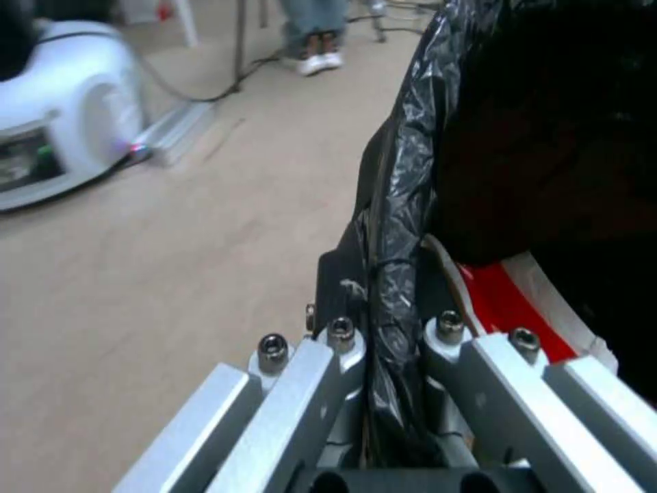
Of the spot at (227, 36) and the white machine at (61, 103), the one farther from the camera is the spot at (227, 36).
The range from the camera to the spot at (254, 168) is 89.6 centimeters.
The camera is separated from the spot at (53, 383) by 55.1 centimeters.
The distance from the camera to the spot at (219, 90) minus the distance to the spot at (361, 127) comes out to 20.3 centimeters.
